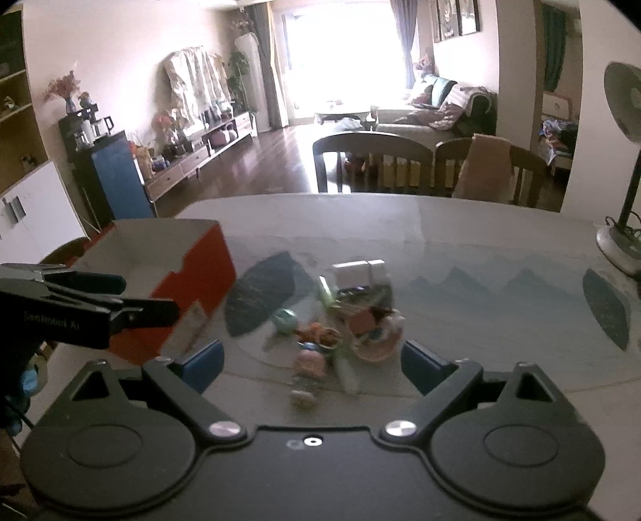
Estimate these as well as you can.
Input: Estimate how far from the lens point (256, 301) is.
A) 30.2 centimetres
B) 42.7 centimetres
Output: B)
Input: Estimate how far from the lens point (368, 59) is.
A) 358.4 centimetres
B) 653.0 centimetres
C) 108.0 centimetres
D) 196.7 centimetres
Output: A)
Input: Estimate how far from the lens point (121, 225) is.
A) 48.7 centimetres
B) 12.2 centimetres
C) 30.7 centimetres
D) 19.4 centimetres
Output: A)
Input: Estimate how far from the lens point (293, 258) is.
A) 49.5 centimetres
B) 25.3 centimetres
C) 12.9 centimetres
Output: A)
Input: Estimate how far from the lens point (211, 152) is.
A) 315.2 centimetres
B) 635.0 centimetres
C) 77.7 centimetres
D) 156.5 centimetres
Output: A)
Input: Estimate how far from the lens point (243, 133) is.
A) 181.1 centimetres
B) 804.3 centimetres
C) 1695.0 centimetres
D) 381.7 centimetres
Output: D)
